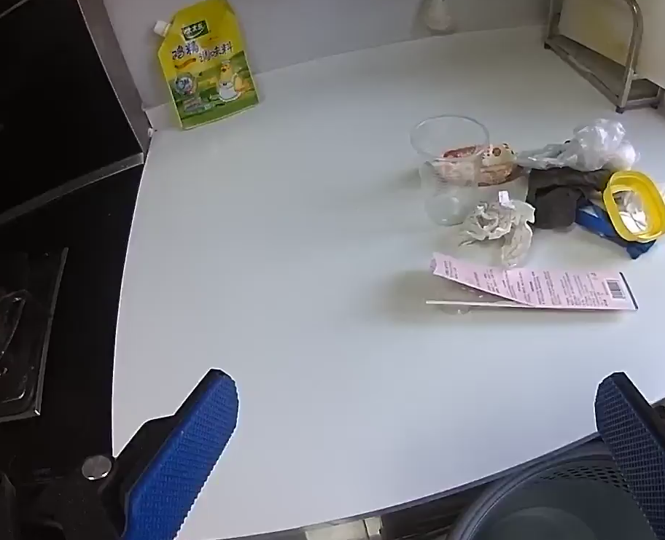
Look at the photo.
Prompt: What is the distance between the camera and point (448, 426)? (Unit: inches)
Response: 12.2 in.

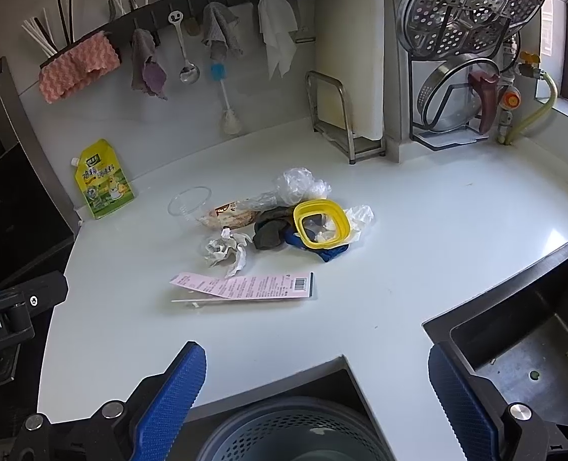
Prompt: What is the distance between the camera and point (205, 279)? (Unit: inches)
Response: 16.4 in.

